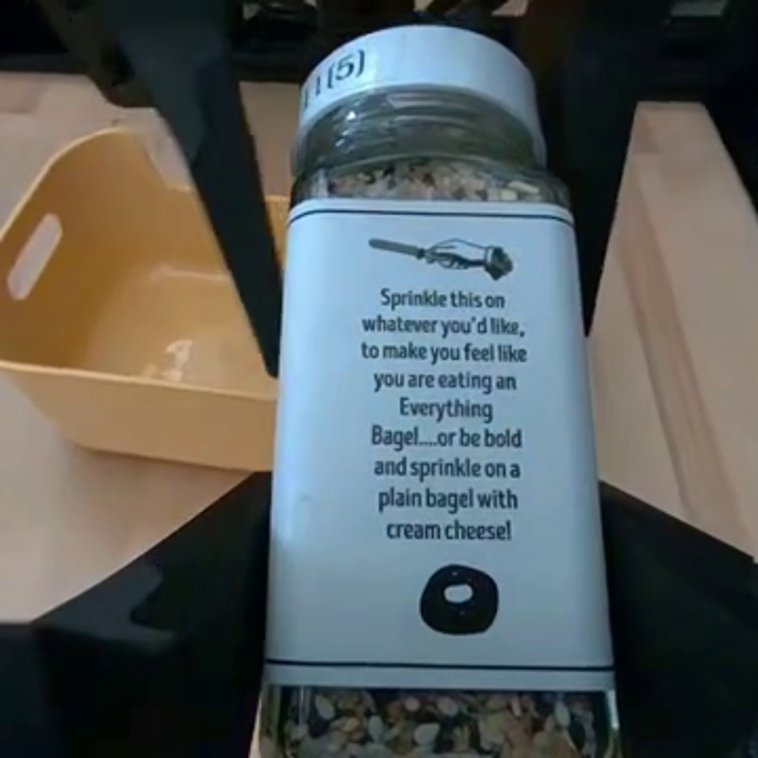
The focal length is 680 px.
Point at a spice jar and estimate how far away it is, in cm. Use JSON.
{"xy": [443, 651], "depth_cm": 8.1}
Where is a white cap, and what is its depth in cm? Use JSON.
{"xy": [428, 55], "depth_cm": 10.7}
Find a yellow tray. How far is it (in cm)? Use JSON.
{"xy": [102, 312], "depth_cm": 34.6}
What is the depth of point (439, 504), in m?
0.086
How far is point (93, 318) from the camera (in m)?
0.341
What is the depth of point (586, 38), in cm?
11.3
